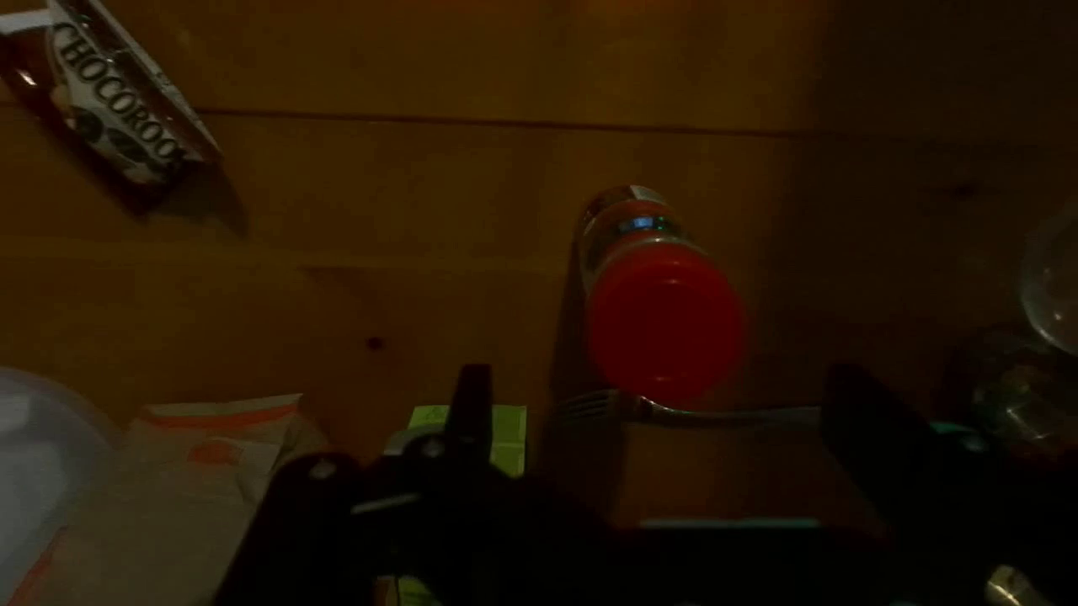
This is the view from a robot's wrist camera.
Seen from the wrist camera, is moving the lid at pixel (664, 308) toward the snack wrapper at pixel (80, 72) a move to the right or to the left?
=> Left
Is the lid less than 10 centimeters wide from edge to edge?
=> Yes
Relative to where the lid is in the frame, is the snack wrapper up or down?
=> Up
